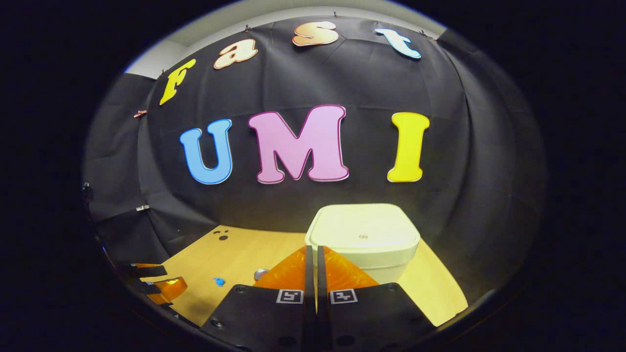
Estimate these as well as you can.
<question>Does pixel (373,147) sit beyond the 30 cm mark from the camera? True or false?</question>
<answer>True</answer>
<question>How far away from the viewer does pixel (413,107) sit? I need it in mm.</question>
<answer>That's 422 mm.</answer>
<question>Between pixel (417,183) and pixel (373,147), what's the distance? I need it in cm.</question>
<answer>Roughly 25.5 cm.</answer>
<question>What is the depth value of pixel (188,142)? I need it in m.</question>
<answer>It's about 0.520 m away.</answer>
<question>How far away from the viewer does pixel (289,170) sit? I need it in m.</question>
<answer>I'd say 0.572 m.</answer>
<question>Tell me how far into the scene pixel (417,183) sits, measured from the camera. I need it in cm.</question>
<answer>It's roughly 53.4 cm from the lens.</answer>
